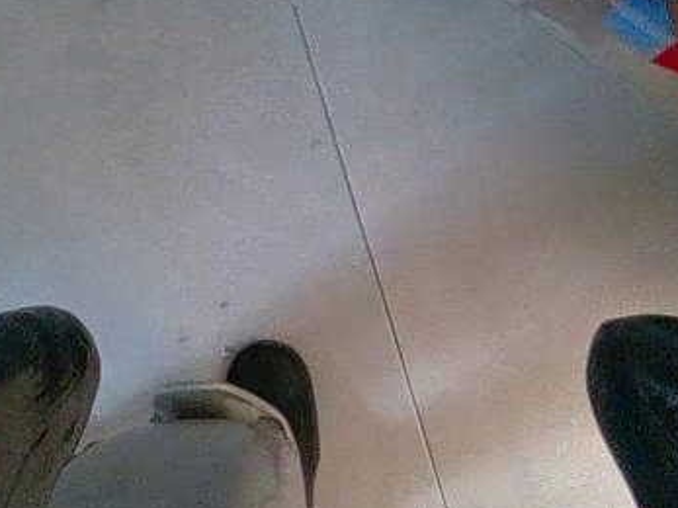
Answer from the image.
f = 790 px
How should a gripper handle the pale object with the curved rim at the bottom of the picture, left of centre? grip it gently by the rim
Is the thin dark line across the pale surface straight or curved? straight
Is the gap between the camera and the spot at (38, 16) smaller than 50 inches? yes
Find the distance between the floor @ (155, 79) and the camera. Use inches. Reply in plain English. From the viewpoint of this photo, the floor @ (155, 79) is 24.2 inches away.
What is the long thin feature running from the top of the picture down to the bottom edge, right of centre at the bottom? a dark seam line
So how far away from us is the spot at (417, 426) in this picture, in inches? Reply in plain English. From the lens, the spot at (417, 426) is about 24.1 inches away.
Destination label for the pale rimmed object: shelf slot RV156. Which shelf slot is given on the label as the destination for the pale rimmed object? RV156
